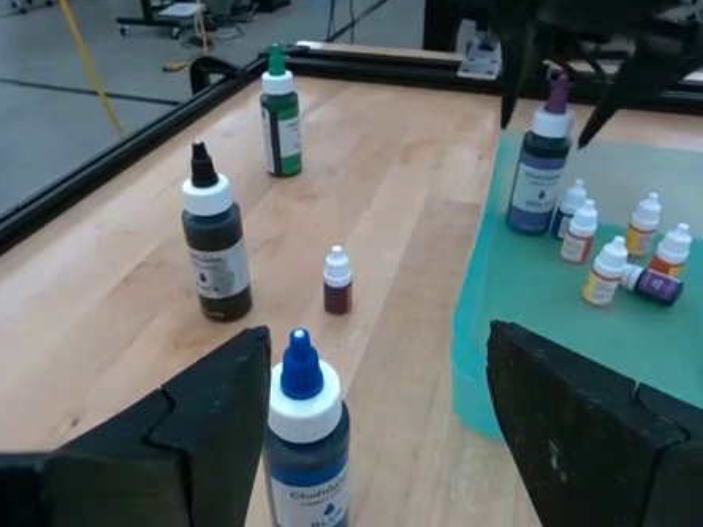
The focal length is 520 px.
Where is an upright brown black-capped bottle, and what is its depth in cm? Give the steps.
Position in the image: (214, 242)
Endpoints: (185, 235), (242, 227)
Size in the image = √((242 - 185)² + (235 - 227)²) = 58 px
Actual size ≈ 3.5 cm
Distance from the camera = focal length × actual size / size in the image = 520 × 3.5 / 58 = 31.4 cm
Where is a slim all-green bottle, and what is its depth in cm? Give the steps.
Position in the image: (281, 113)
Endpoints: (273, 45), (288, 177)
Size in the image = √((288 - 273)² + (177 - 45)²) = 133 px
Actual size ≈ 12.2 cm
Distance from the camera = focal length × actual size / size in the image = 520 × 12.2 / 133 = 47.7 cm
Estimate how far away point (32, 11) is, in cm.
525.7
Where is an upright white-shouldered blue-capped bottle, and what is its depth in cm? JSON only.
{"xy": [303, 426], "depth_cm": 18.0}
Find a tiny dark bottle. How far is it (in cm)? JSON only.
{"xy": [336, 279], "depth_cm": 34.1}
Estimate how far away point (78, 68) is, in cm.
385.3
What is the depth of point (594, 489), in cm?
7.0
